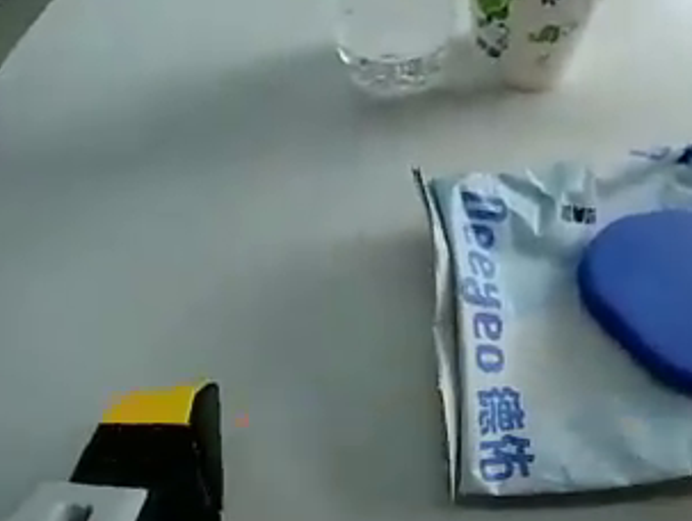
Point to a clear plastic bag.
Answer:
[501, 350]

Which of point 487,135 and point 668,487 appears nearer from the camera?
point 668,487

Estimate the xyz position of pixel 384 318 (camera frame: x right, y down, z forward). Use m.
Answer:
(0.012, 0.019, 0.161)

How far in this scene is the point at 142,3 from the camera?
29.6 centimetres

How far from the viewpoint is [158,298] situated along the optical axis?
0.580ft

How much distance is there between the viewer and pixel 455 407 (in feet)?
0.429

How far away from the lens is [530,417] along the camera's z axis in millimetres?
129

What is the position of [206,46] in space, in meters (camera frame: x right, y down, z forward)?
(-0.086, -0.116, 0.252)

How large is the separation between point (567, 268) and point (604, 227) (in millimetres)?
23

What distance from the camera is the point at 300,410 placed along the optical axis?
0.492 ft

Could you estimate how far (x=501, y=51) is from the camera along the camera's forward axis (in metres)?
0.191

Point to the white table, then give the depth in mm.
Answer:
[135,145], 220 mm

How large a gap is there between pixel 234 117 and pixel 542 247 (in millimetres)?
150

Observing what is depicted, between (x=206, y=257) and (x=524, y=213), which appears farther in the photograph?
(x=206, y=257)

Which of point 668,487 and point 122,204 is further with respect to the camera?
point 122,204

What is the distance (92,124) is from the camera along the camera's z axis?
0.768ft

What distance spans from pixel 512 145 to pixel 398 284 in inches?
3.10

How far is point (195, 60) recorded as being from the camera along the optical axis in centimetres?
24.7

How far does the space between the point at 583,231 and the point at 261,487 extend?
5.43 inches
